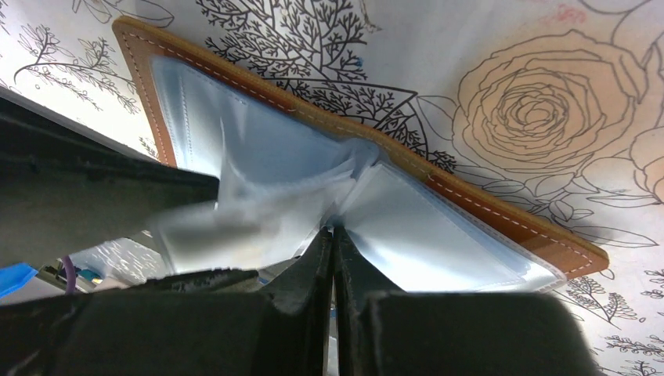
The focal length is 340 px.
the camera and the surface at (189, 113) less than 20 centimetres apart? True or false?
True.

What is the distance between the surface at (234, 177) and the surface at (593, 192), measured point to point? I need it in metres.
Around 0.112 metres, point to point.

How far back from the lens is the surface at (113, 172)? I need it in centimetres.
It's roughly 9.0 centimetres from the lens.

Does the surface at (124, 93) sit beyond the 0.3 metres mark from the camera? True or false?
False.

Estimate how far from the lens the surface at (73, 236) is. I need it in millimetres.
It's roughly 102 millimetres from the lens.

